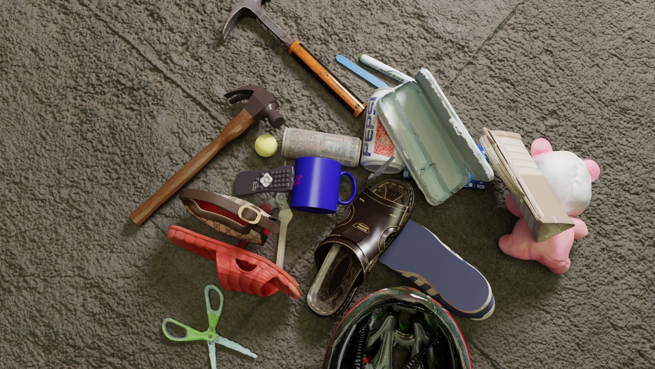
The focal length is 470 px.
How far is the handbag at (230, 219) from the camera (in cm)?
75.6
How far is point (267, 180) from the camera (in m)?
0.806
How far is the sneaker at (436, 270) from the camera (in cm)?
79.1
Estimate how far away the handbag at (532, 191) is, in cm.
70.1
